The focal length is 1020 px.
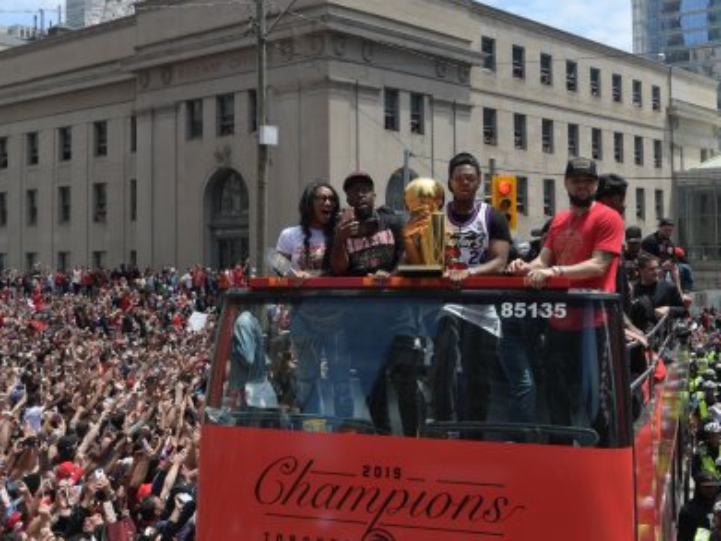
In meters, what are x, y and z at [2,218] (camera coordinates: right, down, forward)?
(-19.61, -2.83, 55.98)

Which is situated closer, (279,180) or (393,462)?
(393,462)

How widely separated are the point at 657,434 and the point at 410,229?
2.75 m

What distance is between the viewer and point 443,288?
5.87m

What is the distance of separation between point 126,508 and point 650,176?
55.8 metres

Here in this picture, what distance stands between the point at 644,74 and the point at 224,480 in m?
59.7

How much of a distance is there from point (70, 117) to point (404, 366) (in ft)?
160

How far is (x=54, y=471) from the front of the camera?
1079 cm

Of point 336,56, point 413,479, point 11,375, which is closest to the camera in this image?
point 413,479

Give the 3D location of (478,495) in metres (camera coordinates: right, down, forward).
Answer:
(0.62, 1.18, 5.40)

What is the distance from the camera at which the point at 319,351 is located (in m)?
6.07

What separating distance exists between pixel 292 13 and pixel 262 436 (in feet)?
116

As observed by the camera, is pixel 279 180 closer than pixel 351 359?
No

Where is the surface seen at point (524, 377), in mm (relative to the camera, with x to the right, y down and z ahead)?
(896, 584, 5610)

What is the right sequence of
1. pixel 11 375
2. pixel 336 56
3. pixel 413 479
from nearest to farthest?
pixel 413 479, pixel 11 375, pixel 336 56

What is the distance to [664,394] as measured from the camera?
28.9 feet

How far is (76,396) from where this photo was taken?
15.5 metres

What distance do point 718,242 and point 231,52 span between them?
3405 centimetres

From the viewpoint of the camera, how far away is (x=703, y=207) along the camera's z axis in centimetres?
6279

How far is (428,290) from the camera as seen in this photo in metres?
5.90

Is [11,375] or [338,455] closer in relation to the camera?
[338,455]

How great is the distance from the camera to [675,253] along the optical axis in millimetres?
11425

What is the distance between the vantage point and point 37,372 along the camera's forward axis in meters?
19.4
